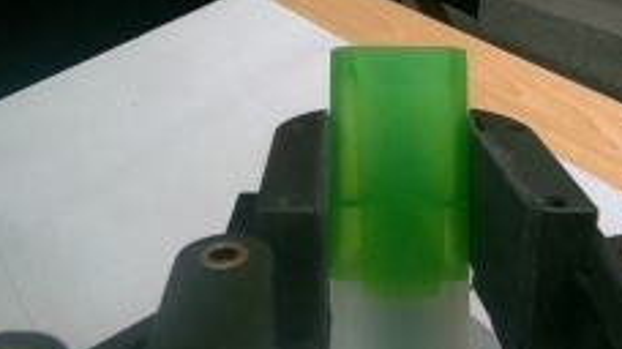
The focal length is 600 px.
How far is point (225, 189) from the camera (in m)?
0.386
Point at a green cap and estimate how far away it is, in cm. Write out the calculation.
Position in the image: (396, 83)
Endpoints: (399, 47), (399, 293)
Span in pixels = 293 - 47 = 246 px
Physical span ≈ 3.5 cm
Distance from the camera = focal length · physical span / span in pixels = 600 · 3.5 / 246 = 8.5 cm
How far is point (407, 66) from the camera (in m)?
0.086
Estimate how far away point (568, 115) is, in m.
0.434
